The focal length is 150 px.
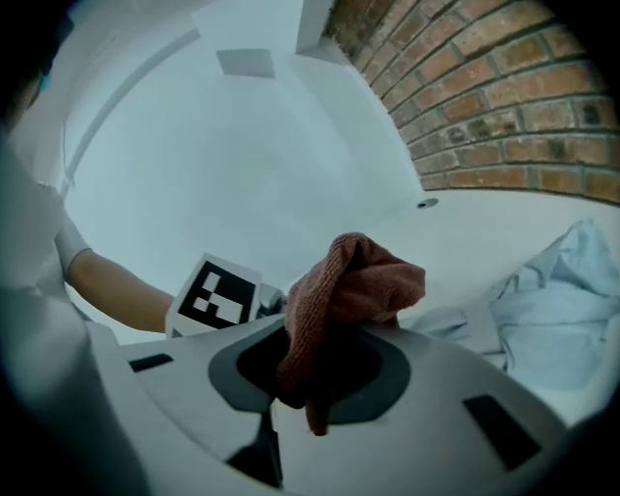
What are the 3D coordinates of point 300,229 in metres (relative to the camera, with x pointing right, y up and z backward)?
(-0.032, 0.060, -0.487)

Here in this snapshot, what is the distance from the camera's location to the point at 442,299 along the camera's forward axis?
0.156 m

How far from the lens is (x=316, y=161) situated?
42.5cm

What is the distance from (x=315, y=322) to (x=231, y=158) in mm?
574

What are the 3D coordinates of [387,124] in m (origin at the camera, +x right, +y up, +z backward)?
(0.273, 0.430, -0.393)

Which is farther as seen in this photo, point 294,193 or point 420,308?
point 294,193

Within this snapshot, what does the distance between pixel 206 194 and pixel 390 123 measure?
0.718 meters

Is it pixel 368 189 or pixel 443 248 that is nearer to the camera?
pixel 443 248

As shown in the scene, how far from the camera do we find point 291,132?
39.9 centimetres

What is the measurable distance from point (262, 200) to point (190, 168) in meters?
0.338

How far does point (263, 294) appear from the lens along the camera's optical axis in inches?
5.38

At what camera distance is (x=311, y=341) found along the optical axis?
72mm

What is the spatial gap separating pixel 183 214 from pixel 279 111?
1.730ft

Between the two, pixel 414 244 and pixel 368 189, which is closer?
pixel 414 244

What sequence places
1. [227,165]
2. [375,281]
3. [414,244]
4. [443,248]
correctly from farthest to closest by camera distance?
[227,165]
[414,244]
[443,248]
[375,281]

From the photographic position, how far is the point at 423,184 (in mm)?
444

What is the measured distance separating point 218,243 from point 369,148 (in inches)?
25.16

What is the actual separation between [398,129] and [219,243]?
0.774 metres

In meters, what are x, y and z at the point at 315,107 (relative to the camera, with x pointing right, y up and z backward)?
(0.019, 0.459, -0.373)

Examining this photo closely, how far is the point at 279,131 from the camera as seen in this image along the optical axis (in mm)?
400

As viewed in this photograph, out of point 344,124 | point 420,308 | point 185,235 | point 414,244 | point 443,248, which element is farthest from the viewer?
point 185,235

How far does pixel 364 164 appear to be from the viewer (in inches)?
17.04

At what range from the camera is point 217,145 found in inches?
16.49
